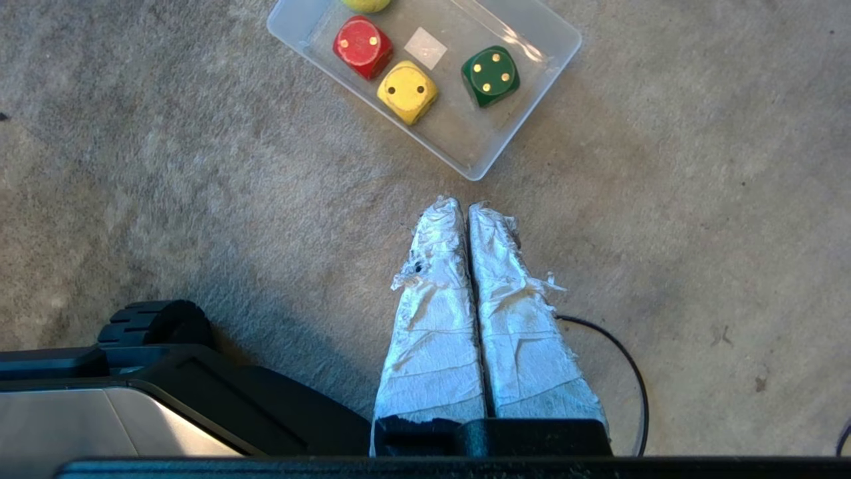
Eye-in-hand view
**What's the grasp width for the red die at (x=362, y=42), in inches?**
2.3 in.

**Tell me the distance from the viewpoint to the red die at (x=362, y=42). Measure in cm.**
44.1 cm.

